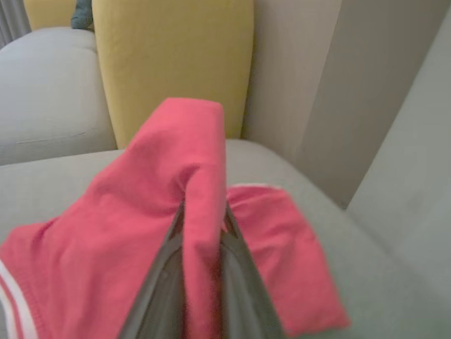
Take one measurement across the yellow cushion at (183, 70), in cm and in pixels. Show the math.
Actual size ≈ 30.8 cm
Edge pixels: (100, 70), (251, 70)
Apparent size = 251 - 100 = 151 px
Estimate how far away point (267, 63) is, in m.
0.48
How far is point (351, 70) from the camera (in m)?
0.39
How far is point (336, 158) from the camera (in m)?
0.51
